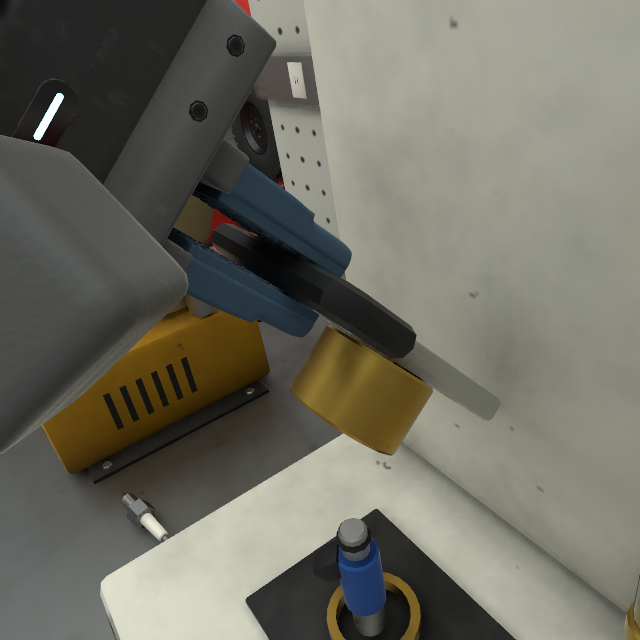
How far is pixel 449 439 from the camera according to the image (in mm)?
363

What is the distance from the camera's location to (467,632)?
296mm

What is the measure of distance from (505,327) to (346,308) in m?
0.143

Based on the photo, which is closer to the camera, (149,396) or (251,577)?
(251,577)

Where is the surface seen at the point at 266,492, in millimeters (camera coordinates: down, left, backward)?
(122, 38, -406)

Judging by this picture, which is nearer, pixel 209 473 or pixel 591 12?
pixel 591 12

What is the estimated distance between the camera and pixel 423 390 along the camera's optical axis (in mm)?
221

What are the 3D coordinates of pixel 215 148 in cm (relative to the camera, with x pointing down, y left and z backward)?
(-4.3, 2.6, -14.2)

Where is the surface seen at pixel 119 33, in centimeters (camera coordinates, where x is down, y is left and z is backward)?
(-6.0, 4.2, -12.1)

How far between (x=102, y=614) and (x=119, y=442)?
19.8 centimetres

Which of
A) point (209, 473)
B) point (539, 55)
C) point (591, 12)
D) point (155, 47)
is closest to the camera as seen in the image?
point (155, 47)

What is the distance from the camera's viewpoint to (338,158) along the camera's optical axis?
1.111ft

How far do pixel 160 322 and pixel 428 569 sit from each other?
42.8 cm

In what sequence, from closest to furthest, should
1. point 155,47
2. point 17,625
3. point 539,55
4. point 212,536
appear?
1. point 155,47
2. point 539,55
3. point 212,536
4. point 17,625

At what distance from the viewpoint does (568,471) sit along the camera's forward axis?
0.283 meters

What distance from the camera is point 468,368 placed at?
12.46 inches

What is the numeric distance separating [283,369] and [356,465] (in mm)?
341

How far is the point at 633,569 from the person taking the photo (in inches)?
10.74

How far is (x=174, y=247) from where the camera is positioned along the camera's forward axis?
15.1 centimetres

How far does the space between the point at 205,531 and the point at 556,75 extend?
33.3 cm

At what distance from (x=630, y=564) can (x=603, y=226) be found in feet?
0.552

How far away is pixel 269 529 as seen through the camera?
14.87 inches

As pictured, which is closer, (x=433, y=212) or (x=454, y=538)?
(x=433, y=212)
